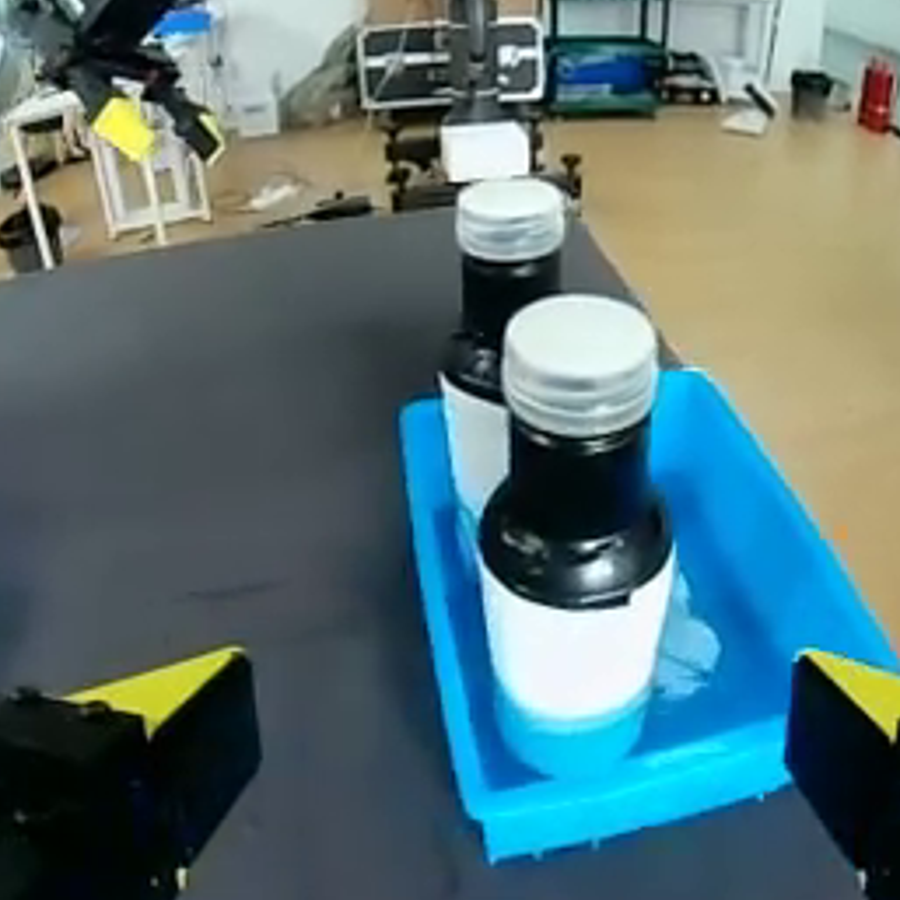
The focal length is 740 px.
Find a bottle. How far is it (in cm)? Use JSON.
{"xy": [576, 534], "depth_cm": 21.1}
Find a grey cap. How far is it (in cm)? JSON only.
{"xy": [576, 355], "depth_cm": 18.8}
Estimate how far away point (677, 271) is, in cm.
234.5
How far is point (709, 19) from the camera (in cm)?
406.6
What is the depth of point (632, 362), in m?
0.185
